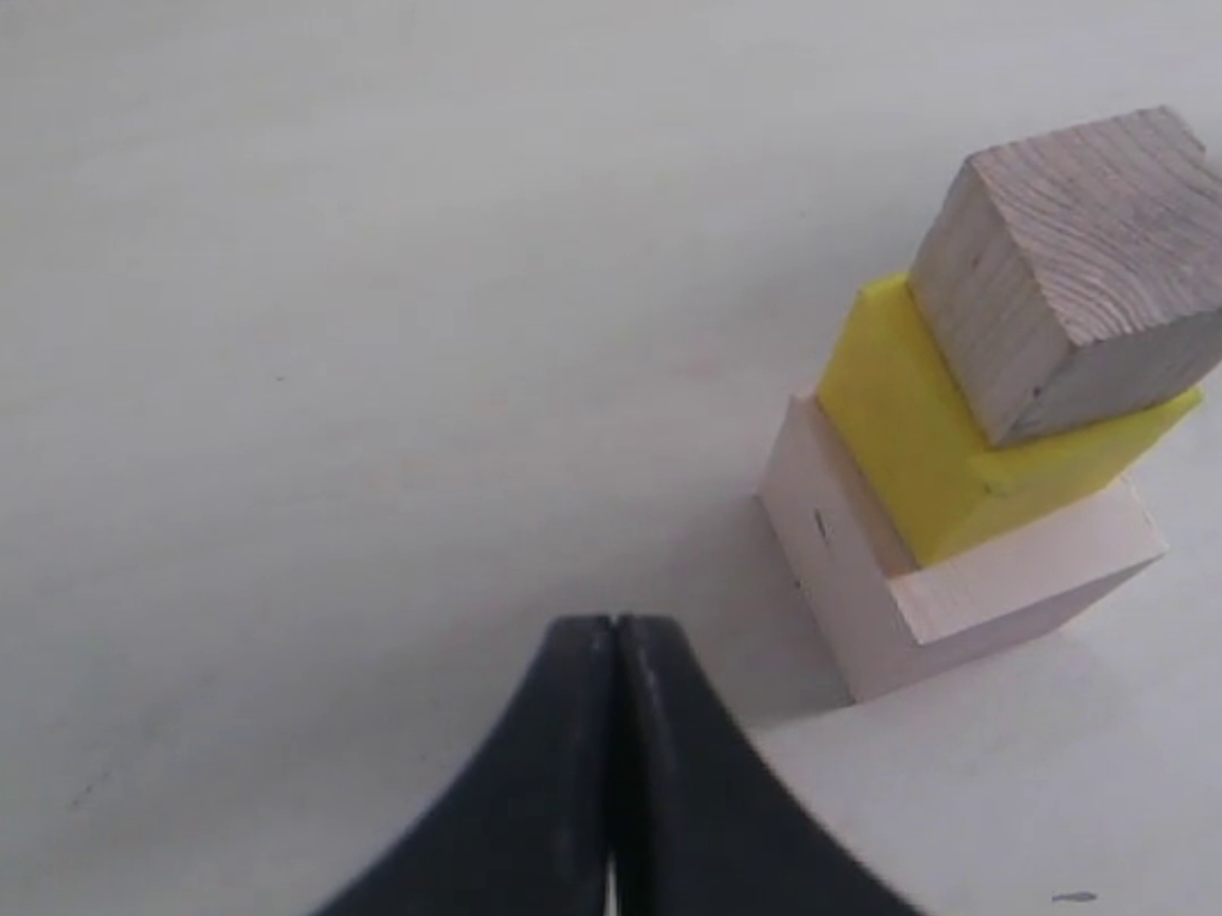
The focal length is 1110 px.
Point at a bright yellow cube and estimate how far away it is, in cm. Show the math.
Pixel: (951, 488)
Edges: (822, 383), (1096, 491)
Size in the image = √((1096 − 822)² + (491 − 383)²) = 295 px
Physical size ≈ 7.9 cm
Distance from the camera = focal length × physical size / size in the image = 1110 × 7.9 / 295 = 29.7 cm
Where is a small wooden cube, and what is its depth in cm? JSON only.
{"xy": [1093, 266], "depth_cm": 22.3}
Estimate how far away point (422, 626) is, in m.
0.378
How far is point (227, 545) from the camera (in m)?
0.390
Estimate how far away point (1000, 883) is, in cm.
34.6
